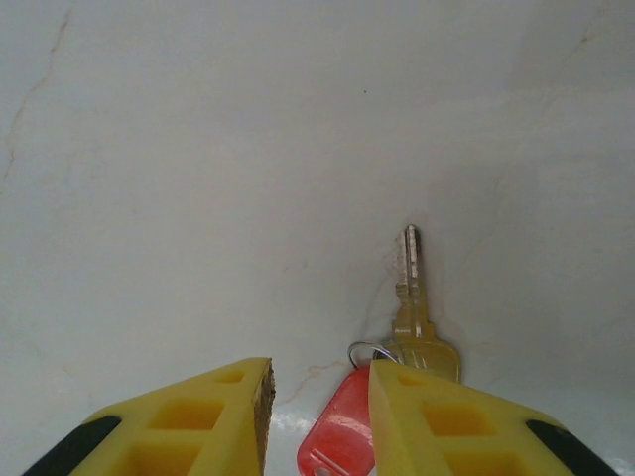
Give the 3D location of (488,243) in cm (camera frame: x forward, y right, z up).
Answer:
(10.6, 4.7, -0.1)

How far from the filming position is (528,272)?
4.05 inches

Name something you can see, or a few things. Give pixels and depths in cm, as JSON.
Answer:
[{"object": "key", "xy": [412, 319], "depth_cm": 11.4}]

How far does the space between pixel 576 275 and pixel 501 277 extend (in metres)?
0.02

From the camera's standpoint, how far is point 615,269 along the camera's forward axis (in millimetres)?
96

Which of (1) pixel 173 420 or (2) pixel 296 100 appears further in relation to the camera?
(2) pixel 296 100

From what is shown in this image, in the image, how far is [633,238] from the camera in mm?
94

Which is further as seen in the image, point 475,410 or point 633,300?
point 633,300

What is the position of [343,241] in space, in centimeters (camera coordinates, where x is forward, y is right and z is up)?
(12.0, 0.9, -0.1)

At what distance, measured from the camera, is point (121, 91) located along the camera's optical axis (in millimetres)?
147

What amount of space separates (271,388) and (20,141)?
0.16 meters

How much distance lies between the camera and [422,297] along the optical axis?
0.11 meters

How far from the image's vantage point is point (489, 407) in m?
0.07

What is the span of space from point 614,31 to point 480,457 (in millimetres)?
100

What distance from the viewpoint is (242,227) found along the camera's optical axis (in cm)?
13.3

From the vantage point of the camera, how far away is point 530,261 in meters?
0.10

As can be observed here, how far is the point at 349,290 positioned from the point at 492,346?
0.142 ft

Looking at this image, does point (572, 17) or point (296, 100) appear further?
point (296, 100)
